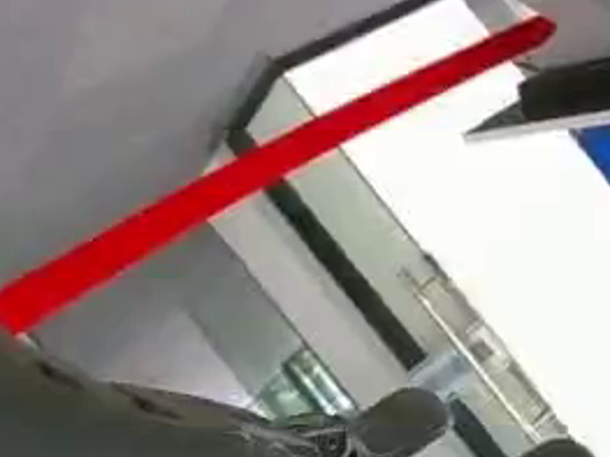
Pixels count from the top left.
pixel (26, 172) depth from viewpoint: 316.8 cm
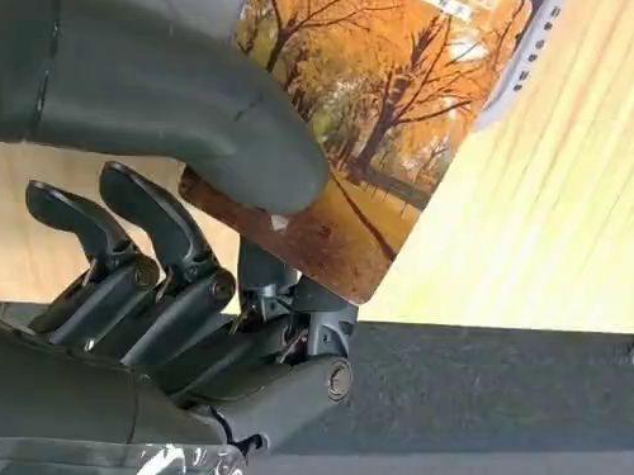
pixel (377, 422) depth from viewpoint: 142.1 cm
